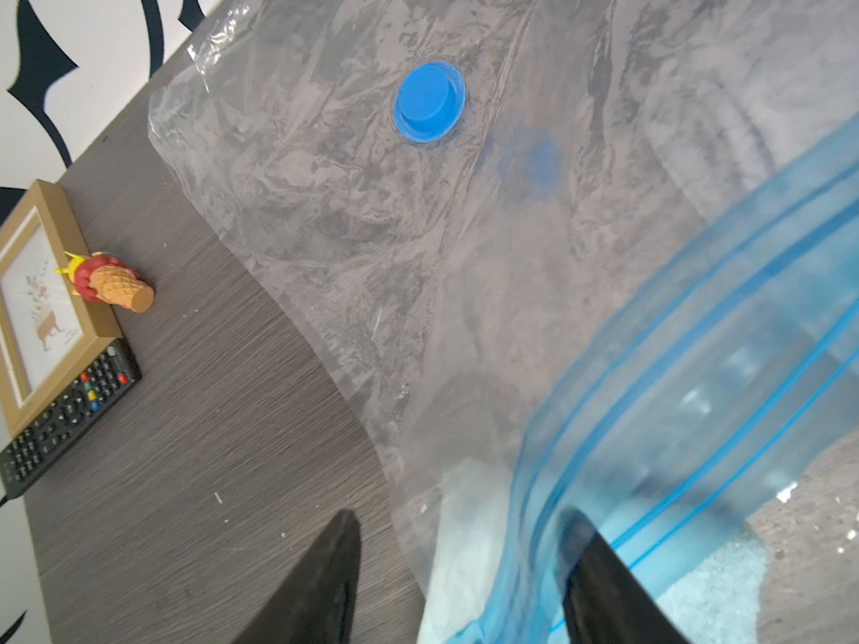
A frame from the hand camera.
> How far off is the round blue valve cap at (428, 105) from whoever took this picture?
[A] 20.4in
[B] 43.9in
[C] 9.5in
C
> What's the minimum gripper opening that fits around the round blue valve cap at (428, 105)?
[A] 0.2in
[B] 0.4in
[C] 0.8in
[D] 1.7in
D
